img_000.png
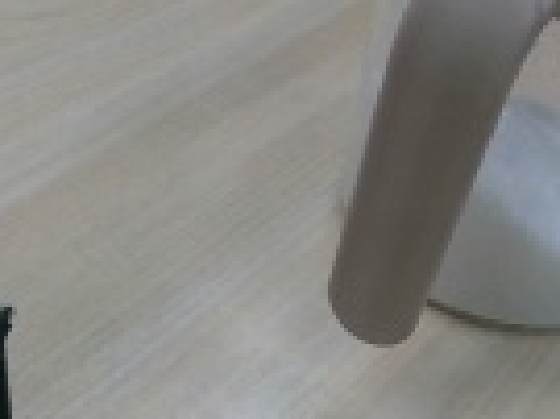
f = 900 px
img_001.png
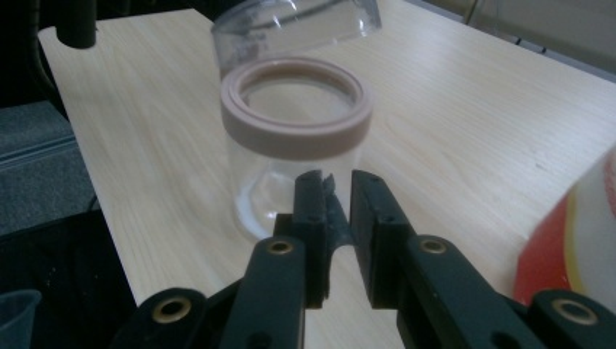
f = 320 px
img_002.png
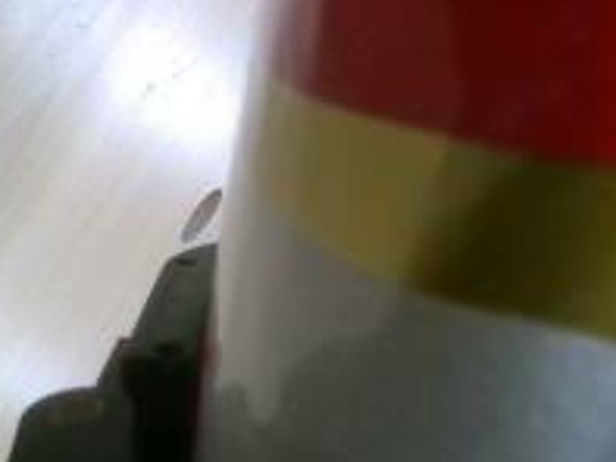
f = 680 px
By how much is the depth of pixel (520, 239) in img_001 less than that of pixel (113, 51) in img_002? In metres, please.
0.046
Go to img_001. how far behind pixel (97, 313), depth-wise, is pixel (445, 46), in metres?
0.202
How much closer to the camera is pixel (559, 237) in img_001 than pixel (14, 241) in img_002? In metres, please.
0.119
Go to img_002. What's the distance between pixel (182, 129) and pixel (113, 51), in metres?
0.080
